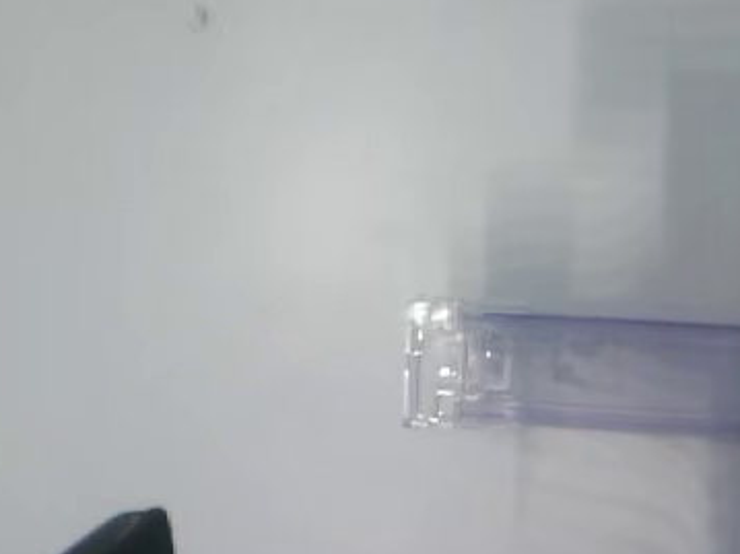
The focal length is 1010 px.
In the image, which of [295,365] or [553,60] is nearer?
[553,60]

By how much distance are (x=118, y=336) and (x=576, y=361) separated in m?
0.139

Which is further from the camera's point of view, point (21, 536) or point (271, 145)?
point (21, 536)

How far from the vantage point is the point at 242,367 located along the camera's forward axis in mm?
311

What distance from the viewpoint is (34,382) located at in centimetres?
32.2

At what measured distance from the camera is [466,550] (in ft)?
1.014

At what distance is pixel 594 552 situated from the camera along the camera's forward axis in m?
0.303

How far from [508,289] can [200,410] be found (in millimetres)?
102

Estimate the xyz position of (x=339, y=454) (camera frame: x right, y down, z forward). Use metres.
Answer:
(-0.009, 0.055, 0.311)

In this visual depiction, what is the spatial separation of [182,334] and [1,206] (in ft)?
0.214

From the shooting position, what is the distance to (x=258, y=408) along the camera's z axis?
31.3 cm

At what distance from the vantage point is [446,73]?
29.0 cm

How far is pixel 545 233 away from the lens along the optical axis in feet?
0.956

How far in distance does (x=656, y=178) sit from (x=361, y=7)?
0.317 feet

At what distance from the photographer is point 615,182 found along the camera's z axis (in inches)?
11.28

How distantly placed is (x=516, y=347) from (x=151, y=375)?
11.2cm

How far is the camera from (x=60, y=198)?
313mm

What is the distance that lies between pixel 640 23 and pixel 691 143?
0.036m

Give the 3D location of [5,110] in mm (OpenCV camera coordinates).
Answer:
(-106, -48, 311)

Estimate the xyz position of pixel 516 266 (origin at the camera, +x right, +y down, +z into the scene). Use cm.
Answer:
(4.3, -0.3, 29.4)
